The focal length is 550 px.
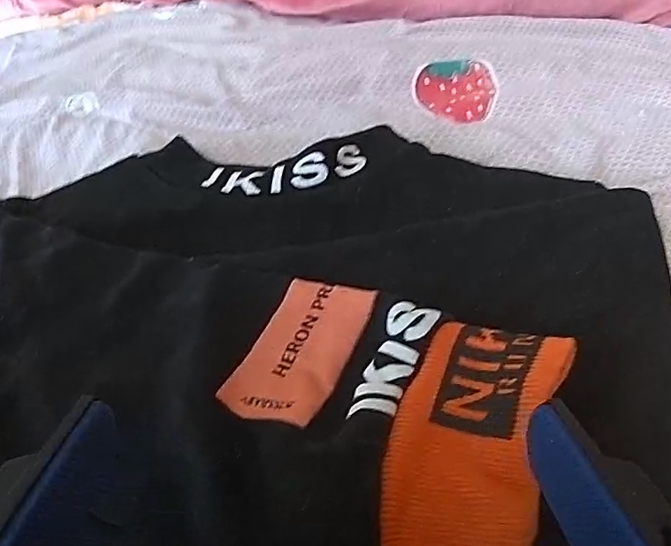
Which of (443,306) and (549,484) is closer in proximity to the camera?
(549,484)

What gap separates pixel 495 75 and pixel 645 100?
0.112m

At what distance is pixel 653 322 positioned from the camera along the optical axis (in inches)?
7.44

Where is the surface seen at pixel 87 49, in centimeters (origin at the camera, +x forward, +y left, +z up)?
(51.6, 27.2, 24.4)

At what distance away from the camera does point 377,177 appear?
11.32 inches

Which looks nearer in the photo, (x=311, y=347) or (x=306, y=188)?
(x=311, y=347)

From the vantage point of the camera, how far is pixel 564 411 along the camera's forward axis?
0.339 feet

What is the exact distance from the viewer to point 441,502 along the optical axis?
0.497 ft

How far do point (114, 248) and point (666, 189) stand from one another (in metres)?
0.307

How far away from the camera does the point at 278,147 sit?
1.110ft

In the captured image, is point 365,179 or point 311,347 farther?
point 365,179

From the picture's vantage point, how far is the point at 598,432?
15.9cm

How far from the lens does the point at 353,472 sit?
160 mm

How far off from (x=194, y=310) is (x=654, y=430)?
18.8 cm

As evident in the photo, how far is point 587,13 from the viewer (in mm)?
400

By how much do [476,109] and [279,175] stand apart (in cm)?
14.2

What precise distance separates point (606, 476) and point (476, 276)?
0.148 m

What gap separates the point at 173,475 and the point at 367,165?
0.635ft

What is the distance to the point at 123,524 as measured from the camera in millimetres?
164

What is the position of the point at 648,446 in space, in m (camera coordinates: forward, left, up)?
(0.151, -0.103, -0.057)

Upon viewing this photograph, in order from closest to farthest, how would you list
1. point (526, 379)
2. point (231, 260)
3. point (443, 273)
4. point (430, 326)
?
1. point (526, 379)
2. point (430, 326)
3. point (443, 273)
4. point (231, 260)

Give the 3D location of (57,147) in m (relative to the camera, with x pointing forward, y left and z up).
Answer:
(0.380, 0.218, 0.098)

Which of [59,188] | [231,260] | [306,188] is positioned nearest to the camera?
[231,260]
